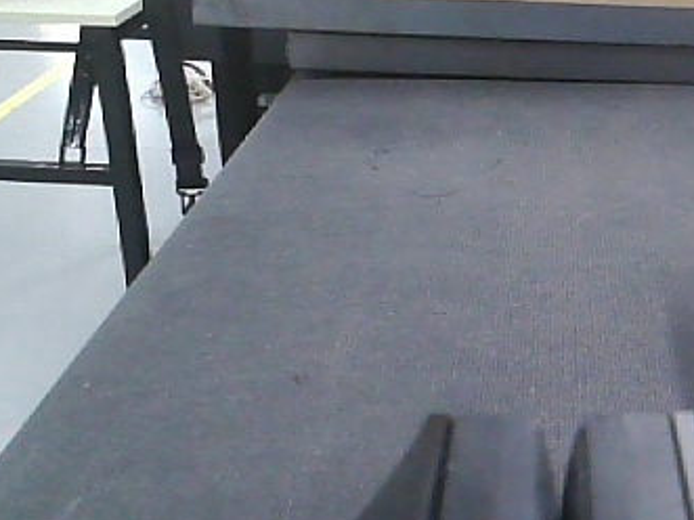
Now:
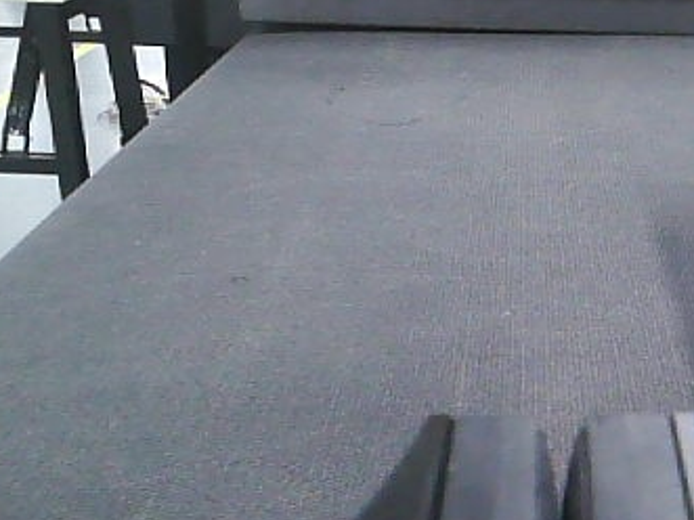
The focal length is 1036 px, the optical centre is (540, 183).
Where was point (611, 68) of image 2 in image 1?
[636, 126]
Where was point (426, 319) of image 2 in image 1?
hidden
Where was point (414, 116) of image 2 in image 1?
[451, 184]
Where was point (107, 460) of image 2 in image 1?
out of view
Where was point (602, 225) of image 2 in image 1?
[624, 318]
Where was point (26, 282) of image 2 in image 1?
[113, 377]
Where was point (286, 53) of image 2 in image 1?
[331, 105]
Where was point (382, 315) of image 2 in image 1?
hidden
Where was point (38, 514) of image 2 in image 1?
out of view
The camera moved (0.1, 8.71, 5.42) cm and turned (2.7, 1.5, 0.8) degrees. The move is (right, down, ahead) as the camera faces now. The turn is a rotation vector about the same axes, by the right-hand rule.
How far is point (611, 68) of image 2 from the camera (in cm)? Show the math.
In image 1: (636, 126)
Lens distortion: small
Without the rotation = (636, 126) rotated by (-2.7, -1.5, -0.8) degrees = (608, 174)
Disparity in y = 174 - 68 = 106 px
Pixels from centre = 174 - 183 = -9 px
Depth = (focal length * move down - pixels from centre * move ahead) / disparity = (1036 * 8.71 - (-9) * 5.42) / 106 = (9023.56 - (-48.78)) / 106 = 9072.34 / 106 = 85.6 cm
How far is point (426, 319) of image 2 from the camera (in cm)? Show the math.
In image 1: hidden, so can't triangulate
Depth ~ 46.2 cm
